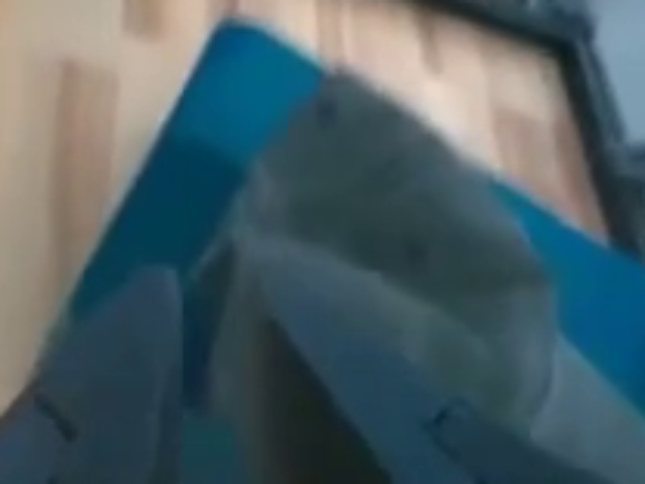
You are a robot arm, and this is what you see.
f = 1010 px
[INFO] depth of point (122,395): 7.4 cm
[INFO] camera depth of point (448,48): 61.9 cm
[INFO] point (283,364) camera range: 9.2 cm
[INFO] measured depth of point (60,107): 43.3 cm
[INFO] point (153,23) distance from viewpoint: 49.5 cm
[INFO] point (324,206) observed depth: 37.0 cm
